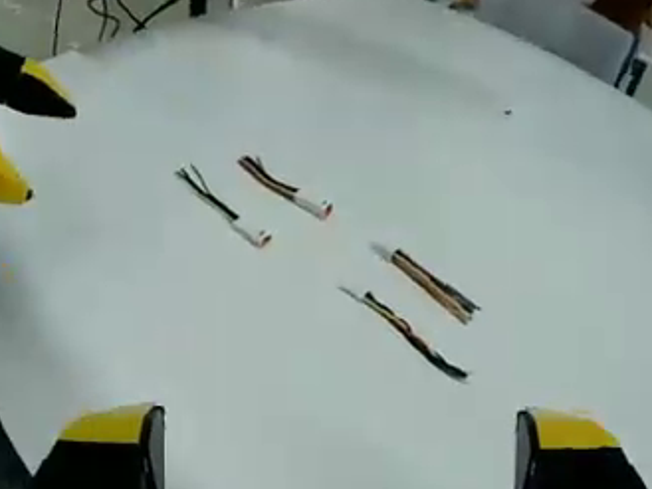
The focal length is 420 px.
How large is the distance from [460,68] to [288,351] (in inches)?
22.58

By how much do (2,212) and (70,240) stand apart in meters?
0.076

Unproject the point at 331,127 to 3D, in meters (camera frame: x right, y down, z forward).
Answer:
(0.006, -0.113, 0.396)

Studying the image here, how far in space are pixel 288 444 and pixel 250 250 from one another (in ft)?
0.422

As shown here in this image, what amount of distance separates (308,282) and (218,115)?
214mm

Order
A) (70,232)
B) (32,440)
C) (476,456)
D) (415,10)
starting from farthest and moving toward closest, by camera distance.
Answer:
(415,10) → (70,232) → (476,456) → (32,440)

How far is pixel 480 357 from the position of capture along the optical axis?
0.236 metres

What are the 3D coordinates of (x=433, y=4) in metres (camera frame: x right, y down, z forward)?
(0.300, -0.674, 1.013)

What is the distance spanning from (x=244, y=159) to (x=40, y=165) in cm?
18.3

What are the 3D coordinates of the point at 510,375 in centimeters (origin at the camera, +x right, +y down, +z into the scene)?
(11.2, 8.1, 23.0)

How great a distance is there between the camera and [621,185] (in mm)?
440

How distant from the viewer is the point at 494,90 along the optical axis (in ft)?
1.867

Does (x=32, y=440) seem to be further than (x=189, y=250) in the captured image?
No

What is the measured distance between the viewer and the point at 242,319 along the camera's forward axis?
0.231 metres

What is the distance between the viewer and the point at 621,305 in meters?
0.286

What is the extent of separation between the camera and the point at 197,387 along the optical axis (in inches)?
7.77

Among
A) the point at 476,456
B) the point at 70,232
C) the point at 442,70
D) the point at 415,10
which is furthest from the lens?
the point at 415,10

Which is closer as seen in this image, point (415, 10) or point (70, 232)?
point (70, 232)

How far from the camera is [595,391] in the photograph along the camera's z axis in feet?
0.740

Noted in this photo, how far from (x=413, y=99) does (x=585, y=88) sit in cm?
55.6

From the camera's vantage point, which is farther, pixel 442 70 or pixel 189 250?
pixel 442 70

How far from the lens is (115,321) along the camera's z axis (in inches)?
8.40

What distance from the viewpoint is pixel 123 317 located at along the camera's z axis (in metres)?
0.216
